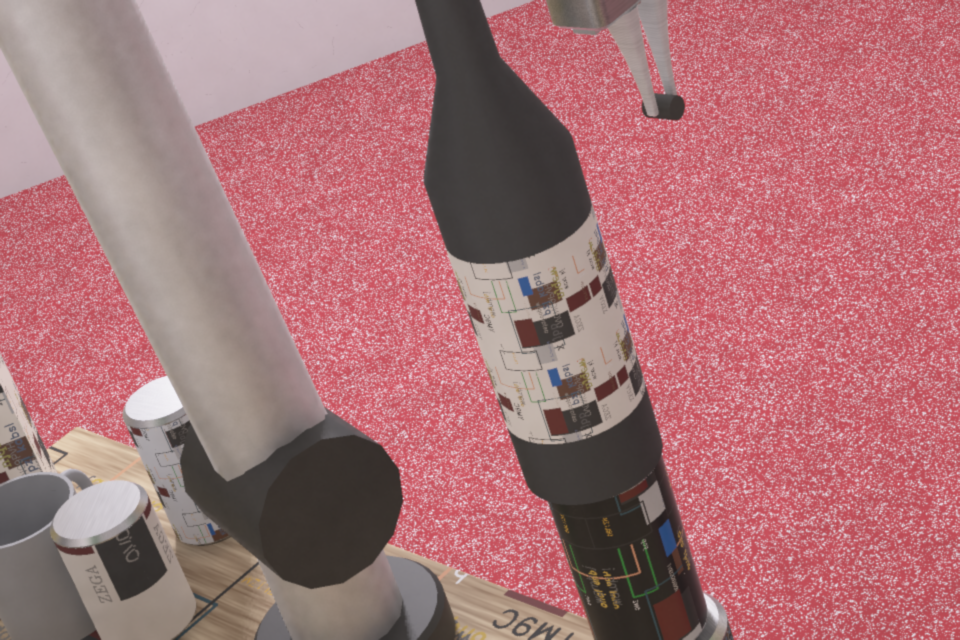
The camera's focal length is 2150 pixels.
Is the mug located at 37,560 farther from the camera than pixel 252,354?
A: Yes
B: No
A

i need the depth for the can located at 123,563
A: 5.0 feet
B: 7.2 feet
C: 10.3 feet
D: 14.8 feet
A

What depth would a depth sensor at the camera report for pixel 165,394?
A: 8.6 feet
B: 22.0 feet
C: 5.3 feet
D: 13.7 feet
C

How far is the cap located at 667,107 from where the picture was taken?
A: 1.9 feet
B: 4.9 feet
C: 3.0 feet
B

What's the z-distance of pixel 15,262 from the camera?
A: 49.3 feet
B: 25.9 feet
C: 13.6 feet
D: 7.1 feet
C

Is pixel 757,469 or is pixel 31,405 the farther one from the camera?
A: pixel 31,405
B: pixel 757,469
A

